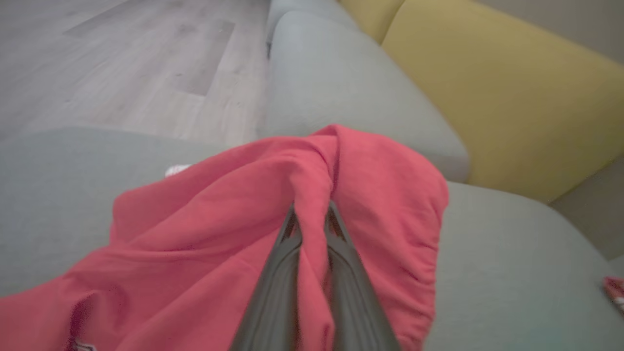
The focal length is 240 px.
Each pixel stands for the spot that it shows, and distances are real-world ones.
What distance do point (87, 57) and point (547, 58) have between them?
168.6 cm

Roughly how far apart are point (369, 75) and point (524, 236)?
0.624 meters

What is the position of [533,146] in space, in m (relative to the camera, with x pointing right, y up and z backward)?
(0.578, 0.104, -0.599)

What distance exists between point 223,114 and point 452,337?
3.433 feet

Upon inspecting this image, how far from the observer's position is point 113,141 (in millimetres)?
303

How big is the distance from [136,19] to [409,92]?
1.679 m

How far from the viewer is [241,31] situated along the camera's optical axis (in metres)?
1.763

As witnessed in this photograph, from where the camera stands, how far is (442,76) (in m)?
0.912

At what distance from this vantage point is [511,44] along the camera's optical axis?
682mm

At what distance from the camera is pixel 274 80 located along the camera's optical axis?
0.825 m

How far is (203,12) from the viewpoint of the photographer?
1.810m

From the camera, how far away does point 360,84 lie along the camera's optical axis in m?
0.710

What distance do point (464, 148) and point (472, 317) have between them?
59.7cm

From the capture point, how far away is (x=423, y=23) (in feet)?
3.544

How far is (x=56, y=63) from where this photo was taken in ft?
3.012

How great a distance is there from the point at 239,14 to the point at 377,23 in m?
1.318

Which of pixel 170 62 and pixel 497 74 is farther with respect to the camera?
pixel 170 62

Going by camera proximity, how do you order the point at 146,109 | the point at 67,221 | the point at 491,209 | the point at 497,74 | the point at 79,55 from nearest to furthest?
the point at 67,221 < the point at 491,209 < the point at 497,74 < the point at 146,109 < the point at 79,55

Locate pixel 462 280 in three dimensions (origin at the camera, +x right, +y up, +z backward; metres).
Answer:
(0.186, -0.116, -0.289)

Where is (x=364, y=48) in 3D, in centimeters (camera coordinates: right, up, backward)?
(22.7, 60.0, -102.3)

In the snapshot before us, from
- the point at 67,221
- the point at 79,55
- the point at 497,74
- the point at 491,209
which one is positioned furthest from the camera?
the point at 79,55

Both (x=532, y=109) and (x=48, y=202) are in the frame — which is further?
(x=532, y=109)

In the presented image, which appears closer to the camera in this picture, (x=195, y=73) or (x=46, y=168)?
(x=46, y=168)
